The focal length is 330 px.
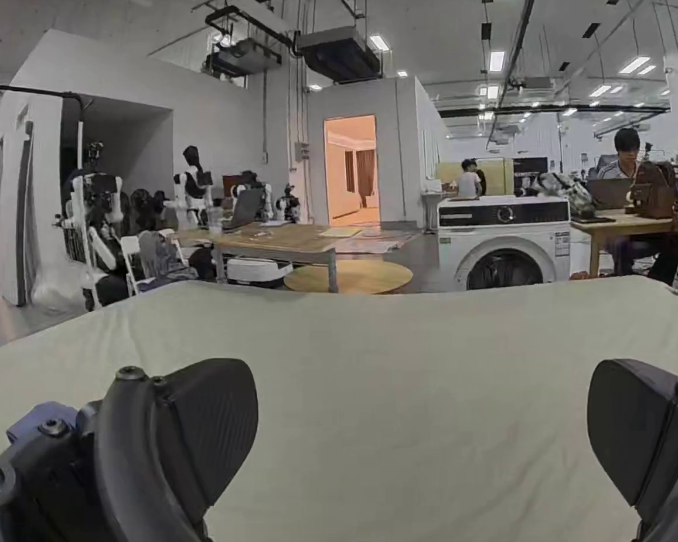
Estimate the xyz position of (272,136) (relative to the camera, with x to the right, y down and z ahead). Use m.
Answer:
(-1.362, -2.503, 6.037)

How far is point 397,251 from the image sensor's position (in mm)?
4530

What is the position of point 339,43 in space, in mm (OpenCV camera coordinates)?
(-171, -3531, 4439)

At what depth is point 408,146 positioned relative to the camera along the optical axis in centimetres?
586.7

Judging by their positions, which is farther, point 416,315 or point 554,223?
point 554,223

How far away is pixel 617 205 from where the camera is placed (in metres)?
1.250

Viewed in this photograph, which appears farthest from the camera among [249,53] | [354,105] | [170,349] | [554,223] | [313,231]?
[354,105]

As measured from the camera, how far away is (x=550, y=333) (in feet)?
2.190

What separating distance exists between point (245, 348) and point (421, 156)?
5.922m

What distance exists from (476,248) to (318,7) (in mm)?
7010

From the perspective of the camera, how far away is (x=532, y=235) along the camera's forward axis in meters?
1.203

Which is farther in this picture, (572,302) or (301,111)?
(301,111)

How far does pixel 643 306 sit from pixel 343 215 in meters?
6.455

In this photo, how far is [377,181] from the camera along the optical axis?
20.517ft

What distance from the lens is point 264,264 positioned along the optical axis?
3200mm

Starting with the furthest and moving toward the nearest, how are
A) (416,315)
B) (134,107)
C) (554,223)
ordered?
(134,107), (554,223), (416,315)

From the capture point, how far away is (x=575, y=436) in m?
0.362

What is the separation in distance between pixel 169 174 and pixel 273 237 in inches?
160.36

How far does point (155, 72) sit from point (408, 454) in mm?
5457

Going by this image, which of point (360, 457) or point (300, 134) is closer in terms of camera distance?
point (360, 457)

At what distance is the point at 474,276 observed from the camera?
4.513 ft

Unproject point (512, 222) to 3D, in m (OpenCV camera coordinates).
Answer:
(0.706, -0.185, 1.223)

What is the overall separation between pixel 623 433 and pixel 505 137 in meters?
8.375
